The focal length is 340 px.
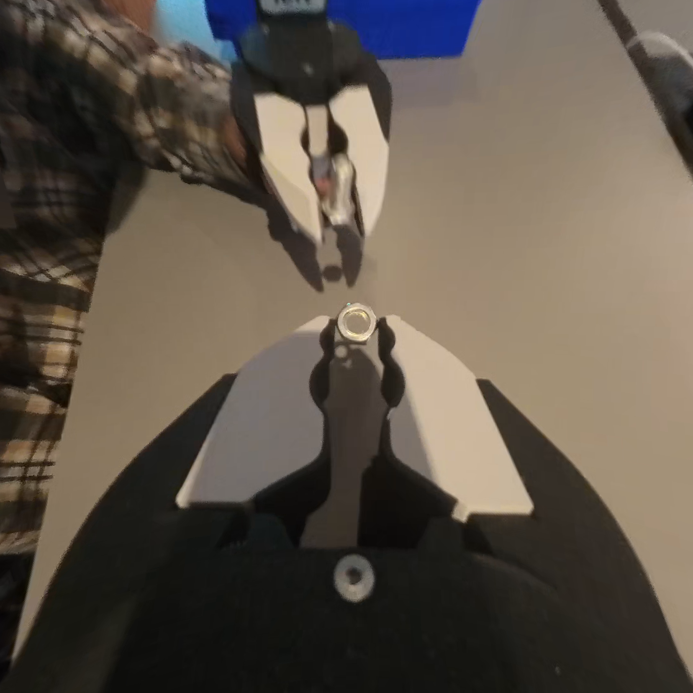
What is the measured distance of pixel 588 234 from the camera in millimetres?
310

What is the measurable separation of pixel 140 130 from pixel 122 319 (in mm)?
170

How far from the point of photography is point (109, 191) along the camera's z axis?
0.359m

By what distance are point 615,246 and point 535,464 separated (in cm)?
33.7

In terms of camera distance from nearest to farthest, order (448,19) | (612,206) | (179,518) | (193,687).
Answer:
(193,687), (179,518), (612,206), (448,19)

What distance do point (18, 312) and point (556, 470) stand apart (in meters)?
0.368

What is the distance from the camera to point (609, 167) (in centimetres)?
33.6

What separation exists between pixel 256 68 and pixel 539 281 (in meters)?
0.266

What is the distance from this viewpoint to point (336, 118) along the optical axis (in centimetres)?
19.3

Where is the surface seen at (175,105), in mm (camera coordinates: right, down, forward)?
(-140, -199, 283)

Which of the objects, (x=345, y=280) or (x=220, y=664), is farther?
(x=345, y=280)

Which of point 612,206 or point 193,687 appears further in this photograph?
point 612,206

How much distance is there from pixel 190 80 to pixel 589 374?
0.400 metres

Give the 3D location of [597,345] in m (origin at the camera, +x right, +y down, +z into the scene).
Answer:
(0.209, -0.001, 0.273)

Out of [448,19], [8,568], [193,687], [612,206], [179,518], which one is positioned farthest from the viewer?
[448,19]

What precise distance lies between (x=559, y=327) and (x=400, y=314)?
0.135 meters

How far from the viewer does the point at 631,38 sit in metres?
0.404

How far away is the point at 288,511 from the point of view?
70 mm

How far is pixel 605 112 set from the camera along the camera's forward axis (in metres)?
0.362

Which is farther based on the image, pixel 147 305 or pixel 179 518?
pixel 147 305

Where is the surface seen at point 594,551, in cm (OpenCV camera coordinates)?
(4.2, 3.4, 5.5)

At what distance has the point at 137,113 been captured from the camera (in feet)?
0.990

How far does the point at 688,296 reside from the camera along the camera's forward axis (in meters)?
0.286
